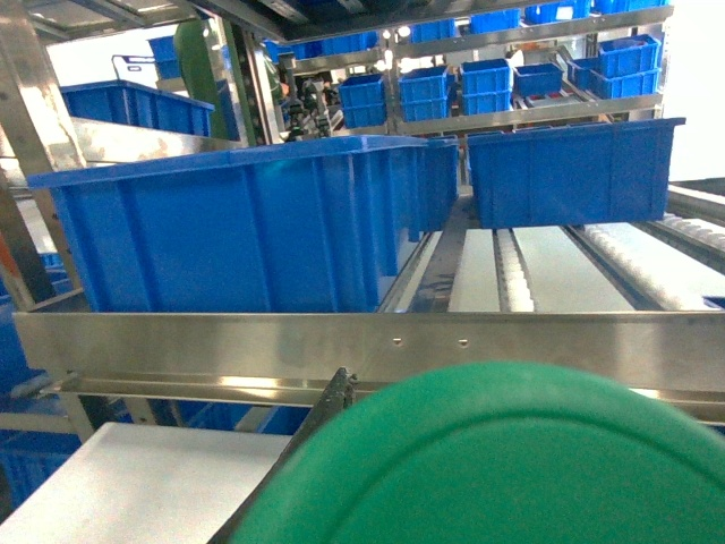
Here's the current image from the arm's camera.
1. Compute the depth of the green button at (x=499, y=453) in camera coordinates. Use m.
0.06 meters
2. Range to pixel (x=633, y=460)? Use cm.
6 centimeters
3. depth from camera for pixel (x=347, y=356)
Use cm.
45 centimeters
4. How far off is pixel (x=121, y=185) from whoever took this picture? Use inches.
17 inches
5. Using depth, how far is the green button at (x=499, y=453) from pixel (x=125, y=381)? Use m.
0.55 meters
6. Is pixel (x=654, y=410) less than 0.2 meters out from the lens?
yes
